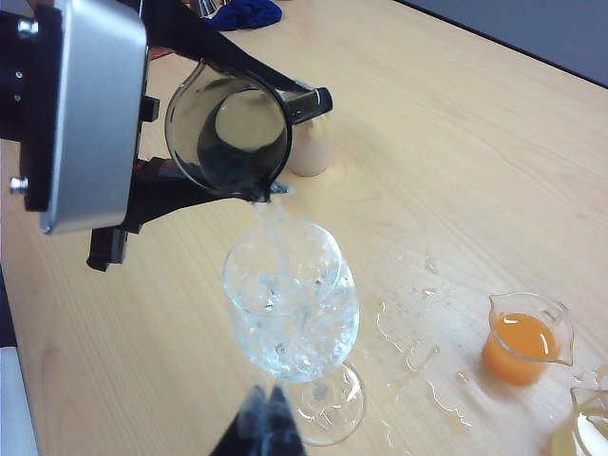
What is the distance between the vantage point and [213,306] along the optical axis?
454 mm

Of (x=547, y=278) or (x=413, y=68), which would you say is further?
(x=413, y=68)

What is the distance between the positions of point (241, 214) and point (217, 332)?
16.0cm

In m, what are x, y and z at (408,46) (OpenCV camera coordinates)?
(0.172, -0.314, 0.755)

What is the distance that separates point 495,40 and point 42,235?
0.754 metres

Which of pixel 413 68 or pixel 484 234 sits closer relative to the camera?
pixel 484 234

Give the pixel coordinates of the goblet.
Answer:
(290,304)

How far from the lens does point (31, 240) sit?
55.1cm

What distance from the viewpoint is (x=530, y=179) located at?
0.518 m

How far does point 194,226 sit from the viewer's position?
1.748ft

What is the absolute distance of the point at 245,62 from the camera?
20.3 cm

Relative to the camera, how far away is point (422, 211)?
19.85 inches

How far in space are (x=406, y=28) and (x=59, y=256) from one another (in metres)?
0.679

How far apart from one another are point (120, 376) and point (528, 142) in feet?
1.790

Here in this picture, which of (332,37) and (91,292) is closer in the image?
(91,292)

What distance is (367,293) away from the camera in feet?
1.449

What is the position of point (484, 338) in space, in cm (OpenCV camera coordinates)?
(15.9, 10.2, 39.6)

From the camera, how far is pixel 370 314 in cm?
42.5
